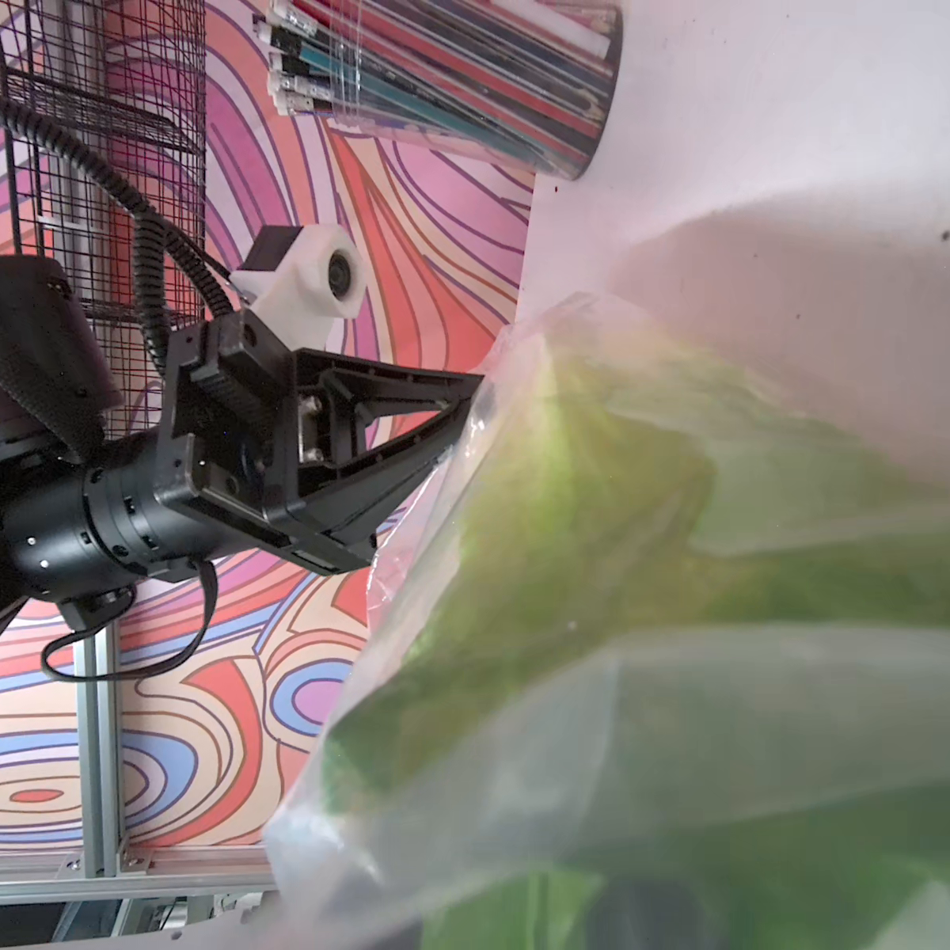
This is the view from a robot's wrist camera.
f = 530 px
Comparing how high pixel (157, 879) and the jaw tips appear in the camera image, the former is lower.
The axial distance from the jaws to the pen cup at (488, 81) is 27.9 cm.
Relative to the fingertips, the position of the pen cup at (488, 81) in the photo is higher.
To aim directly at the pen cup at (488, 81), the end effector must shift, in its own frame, up.
